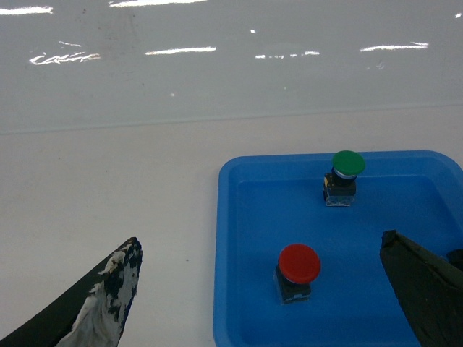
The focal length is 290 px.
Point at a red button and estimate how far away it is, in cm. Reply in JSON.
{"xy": [299, 265], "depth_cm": 26.3}
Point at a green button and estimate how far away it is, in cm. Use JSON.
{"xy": [348, 162], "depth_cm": 34.1}
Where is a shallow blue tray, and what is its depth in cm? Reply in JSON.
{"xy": [272, 207], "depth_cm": 39.3}
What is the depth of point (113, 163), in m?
0.468
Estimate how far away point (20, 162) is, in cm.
47.9
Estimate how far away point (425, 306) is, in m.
0.083
